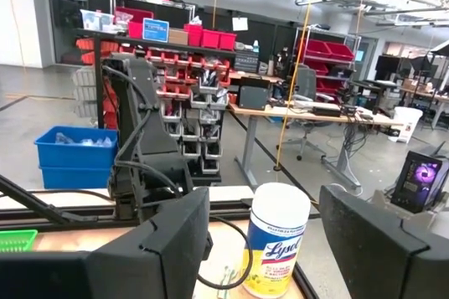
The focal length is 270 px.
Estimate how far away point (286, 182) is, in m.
2.883
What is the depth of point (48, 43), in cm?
528.1
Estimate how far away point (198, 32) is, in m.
2.256
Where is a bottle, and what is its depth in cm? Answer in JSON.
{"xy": [281, 203], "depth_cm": 48.5}
